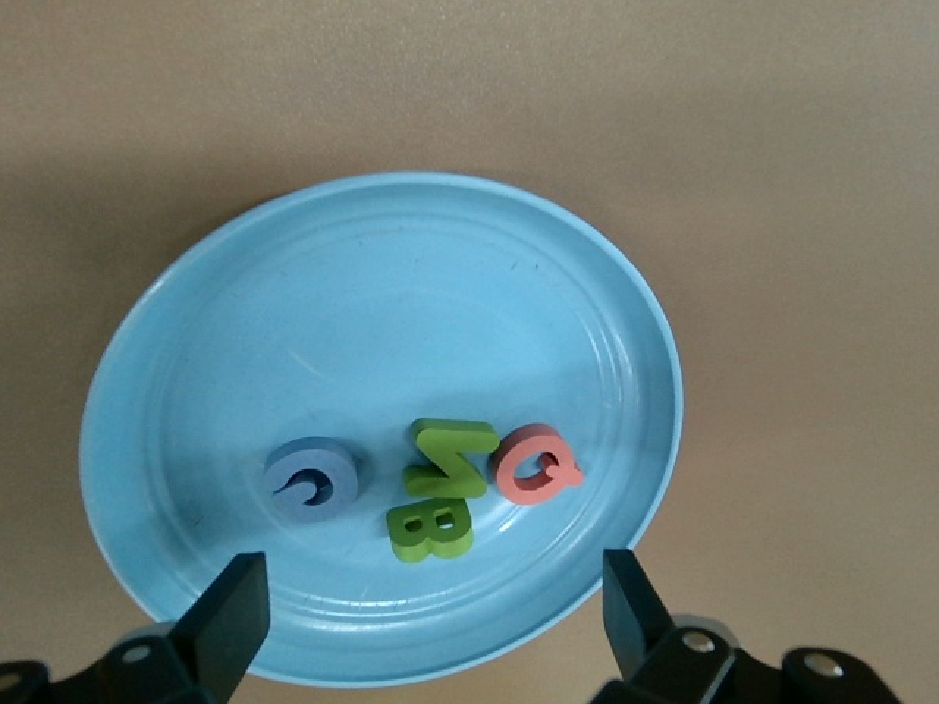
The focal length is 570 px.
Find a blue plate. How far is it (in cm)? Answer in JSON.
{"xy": [354, 292], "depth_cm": 18.4}
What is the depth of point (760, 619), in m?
0.31
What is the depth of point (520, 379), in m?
0.21
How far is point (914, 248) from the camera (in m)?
0.23
